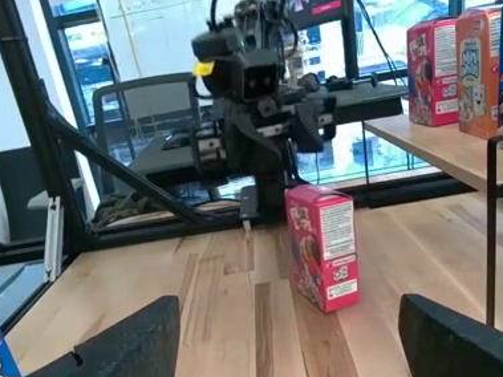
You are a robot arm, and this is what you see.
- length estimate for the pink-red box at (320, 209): 5 inches.
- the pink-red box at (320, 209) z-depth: 17 inches.
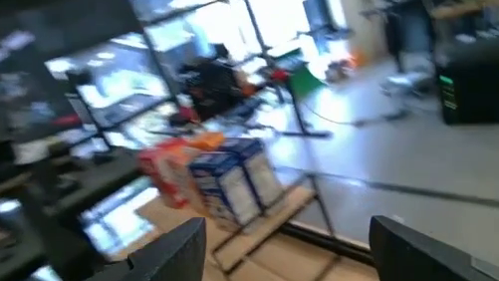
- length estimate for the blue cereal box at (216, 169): 5 inches.
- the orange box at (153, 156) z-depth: 24 inches.
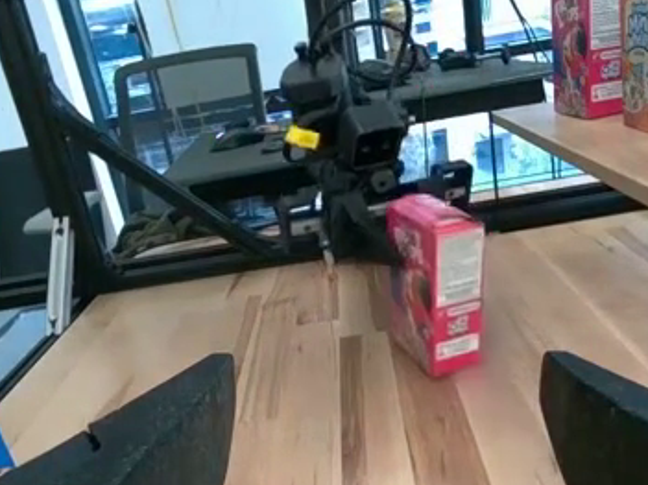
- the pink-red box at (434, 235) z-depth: 17 inches.
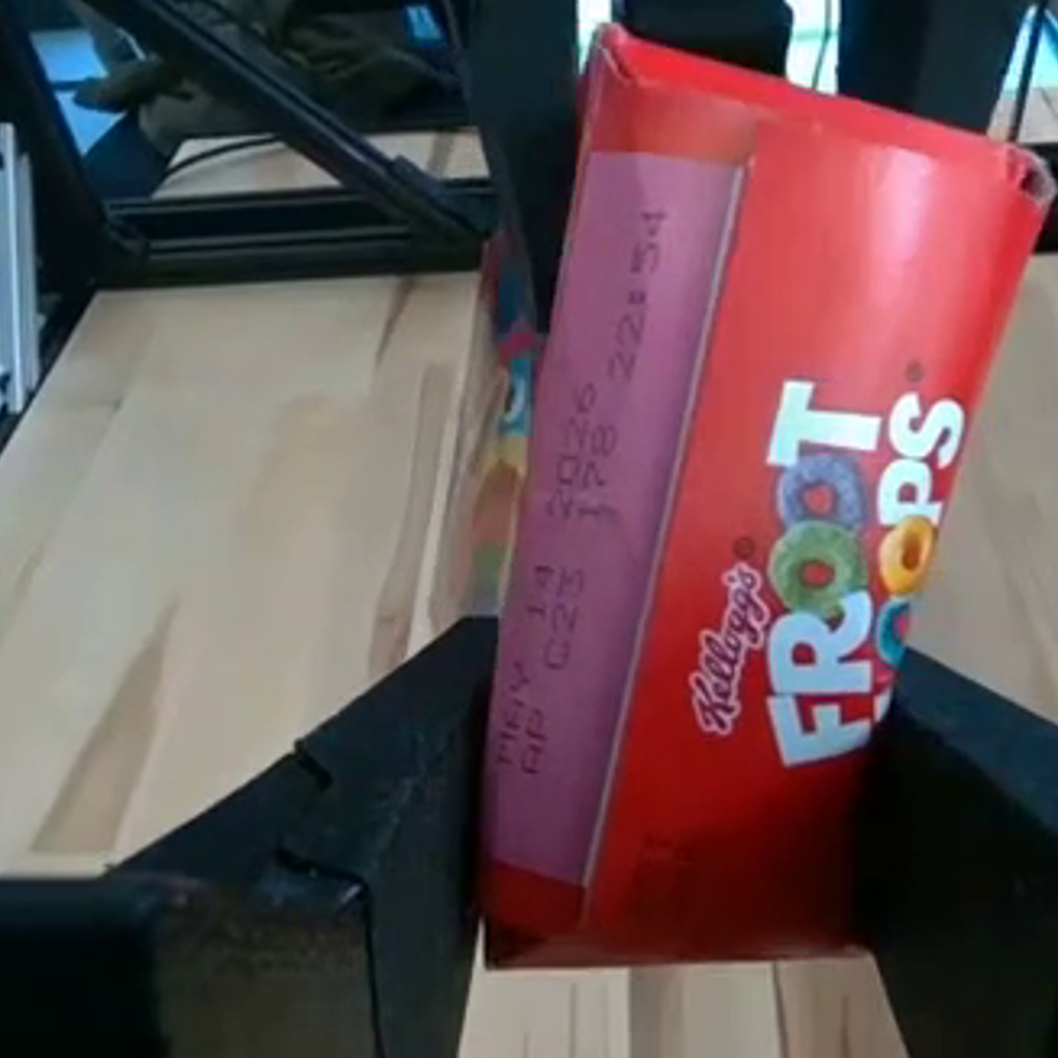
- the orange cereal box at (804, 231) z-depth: 3 inches.
